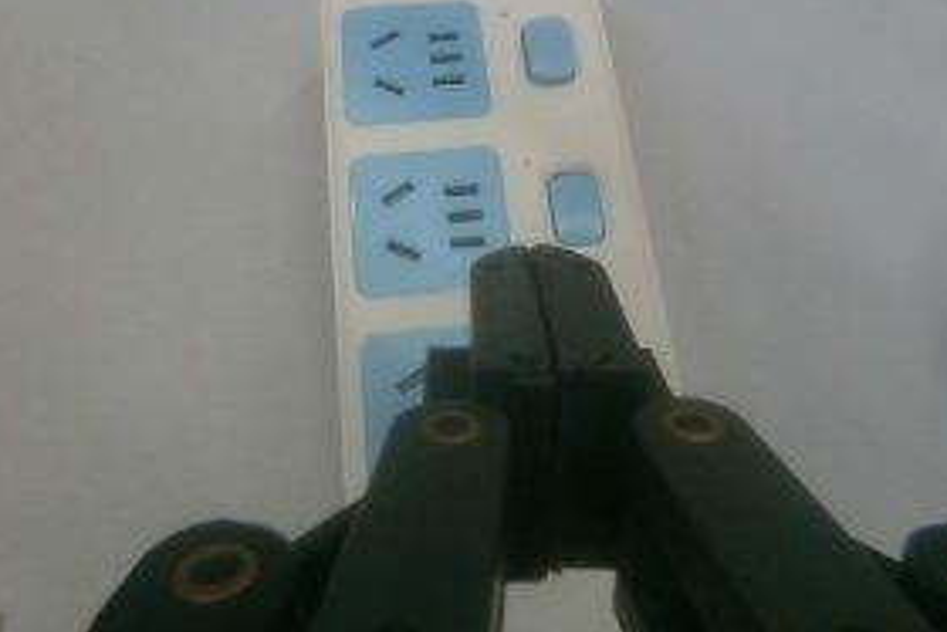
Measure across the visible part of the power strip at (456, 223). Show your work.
Real size ≈ 7.0 cm
Endpoints: (333, 231), (643, 213)
Size in pixels = √((643 - 333)² + (231 - 213)²) = 311 px
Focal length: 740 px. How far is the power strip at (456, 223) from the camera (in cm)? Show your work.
Depth = focal length × real size / size in pixels = 740 × 7.0 / 311 = 16.7 cm
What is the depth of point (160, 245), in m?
0.191
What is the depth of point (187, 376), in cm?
17.9
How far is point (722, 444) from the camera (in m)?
0.070
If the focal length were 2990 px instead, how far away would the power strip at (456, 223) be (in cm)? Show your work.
Depth = focal length × real size / size in pixels = 2990 × 7.0 / 311 = 67.3 cm
